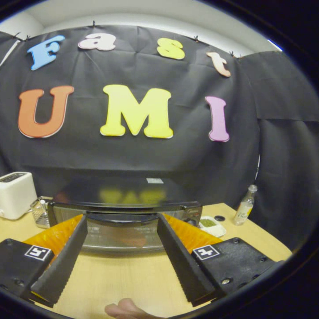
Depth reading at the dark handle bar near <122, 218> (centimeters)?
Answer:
~20.6 centimeters.
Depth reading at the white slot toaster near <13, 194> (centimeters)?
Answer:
~26.6 centimeters.
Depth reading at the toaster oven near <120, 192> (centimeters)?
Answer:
~32.1 centimeters.
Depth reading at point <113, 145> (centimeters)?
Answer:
~61.3 centimeters.
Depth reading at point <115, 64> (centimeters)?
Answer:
~58.4 centimeters.
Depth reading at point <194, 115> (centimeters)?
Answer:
~74.1 centimeters.
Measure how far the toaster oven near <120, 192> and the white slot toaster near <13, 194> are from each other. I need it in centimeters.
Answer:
~38.8 centimeters.
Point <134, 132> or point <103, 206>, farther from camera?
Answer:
Point <134, 132>.
